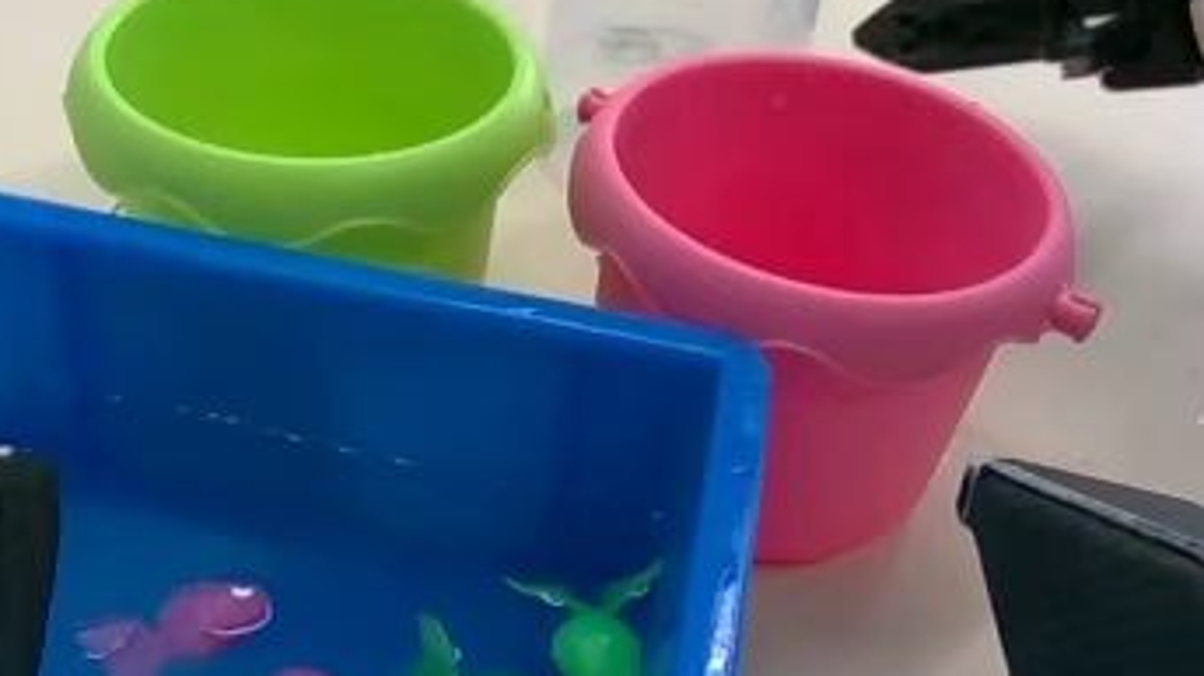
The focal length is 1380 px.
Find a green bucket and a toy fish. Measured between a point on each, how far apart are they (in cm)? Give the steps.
Green bucket: at (327, 106), depth ≈ 40.0 cm
Toy fish: at (211, 614), depth ≈ 31.5 cm
Offset in the image plane ≈ 13.6 cm
Depth offset = 40.0 - 31.5 = 8.5 cm
Total distance = sqrt(offset in the image plane^2 + depth offset^2) = sqrt(13.6^2 + 8.5^2) = 16.0 cm
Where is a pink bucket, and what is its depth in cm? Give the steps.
Position in the image: (834, 211)
Edges: (712, 58), (951, 437)
Size in the image = sqrt((951 - 712)^2 + (437 - 58)^2) = 448 px
Real size ≈ 11.6 cm
Distance from the camera = focal length * real size / size in the image = 1380 * 11.6 / 448 = 35.7 cm
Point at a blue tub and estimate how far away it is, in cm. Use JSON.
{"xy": [376, 443], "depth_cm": 30.9}
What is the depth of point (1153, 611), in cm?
7.7
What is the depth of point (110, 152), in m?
0.328
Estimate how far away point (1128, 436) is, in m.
0.410
